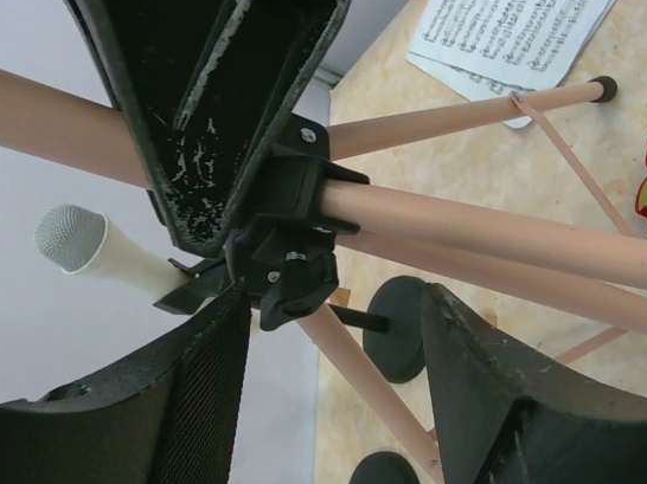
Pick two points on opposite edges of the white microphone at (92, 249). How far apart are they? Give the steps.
Real size ≈ 11.0 cm
Edges: (44, 215), (159, 298)
Size in pixels = √((159 − 44)² + (298 − 215)²) = 142 px
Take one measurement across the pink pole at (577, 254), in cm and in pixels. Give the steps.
Real size ≈ 1.2 cm
Edges: (574, 272), (583, 228)
Size in pixels = √((583 − 574)² + (272 − 228)²) = 45 px
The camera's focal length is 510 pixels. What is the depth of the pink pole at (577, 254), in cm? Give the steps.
Depth = focal length × real size / size in pixels = 510 × 1.2 / 45 = 13.6 cm
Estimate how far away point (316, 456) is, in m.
0.608
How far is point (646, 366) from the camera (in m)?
0.309
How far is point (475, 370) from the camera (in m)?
0.093
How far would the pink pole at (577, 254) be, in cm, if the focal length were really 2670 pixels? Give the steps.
Depth = focal length × real size / size in pixels = 2670 × 1.2 / 45 = 71.2 cm
